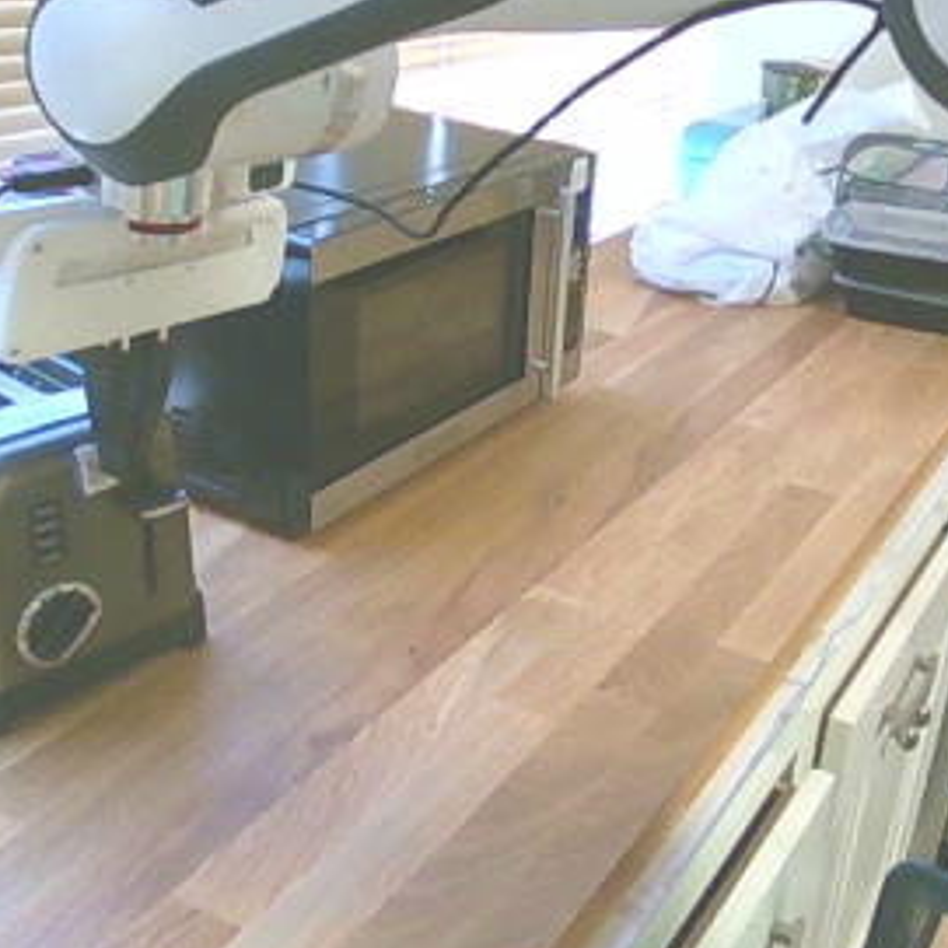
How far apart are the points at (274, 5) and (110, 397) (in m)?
0.333
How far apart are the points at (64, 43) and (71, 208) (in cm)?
15.3
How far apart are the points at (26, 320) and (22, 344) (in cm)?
1.3
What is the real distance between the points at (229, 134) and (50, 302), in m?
0.173
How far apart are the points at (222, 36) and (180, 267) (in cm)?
25.3
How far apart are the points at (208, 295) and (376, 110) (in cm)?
19.1
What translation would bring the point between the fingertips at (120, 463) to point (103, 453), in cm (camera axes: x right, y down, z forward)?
-0.7, -0.6, -0.8
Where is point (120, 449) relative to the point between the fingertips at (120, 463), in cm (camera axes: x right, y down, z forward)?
0.8, -0.8, -2.0
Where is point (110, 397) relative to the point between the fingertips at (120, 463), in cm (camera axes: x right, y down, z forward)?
0.9, -3.8, -3.8
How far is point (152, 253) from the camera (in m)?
0.768
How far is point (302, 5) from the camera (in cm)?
54.5
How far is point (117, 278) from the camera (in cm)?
75.1
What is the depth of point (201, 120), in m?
0.586
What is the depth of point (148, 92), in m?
0.578
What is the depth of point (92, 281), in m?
0.737
